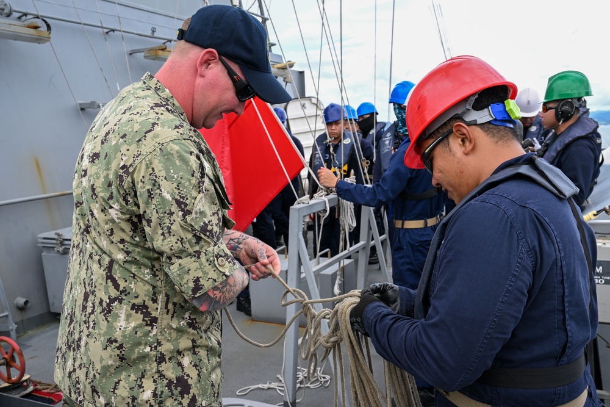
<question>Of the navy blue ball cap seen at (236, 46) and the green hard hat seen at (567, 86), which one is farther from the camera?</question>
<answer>From the camera's viewpoint, the farther of the green hard hat seen at (567, 86) and the navy blue ball cap seen at (236, 46) is the green hard hat.</answer>
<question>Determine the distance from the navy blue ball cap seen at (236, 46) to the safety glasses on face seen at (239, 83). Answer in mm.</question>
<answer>distance from the navy blue ball cap seen at (236, 46) to the safety glasses on face seen at (239, 83) is roughly 82mm</answer>
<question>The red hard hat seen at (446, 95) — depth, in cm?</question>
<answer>The camera sees the red hard hat seen at (446, 95) at a depth of 127.7cm.</answer>
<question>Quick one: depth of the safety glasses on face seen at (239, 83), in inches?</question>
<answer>In camera coordinates, the safety glasses on face seen at (239, 83) has a depth of 54.6in.</answer>
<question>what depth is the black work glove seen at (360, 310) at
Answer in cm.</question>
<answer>From the viewpoint of this photo, the black work glove seen at (360, 310) is 143.9cm away.</answer>
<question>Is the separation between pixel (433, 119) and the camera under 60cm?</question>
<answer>nope</answer>
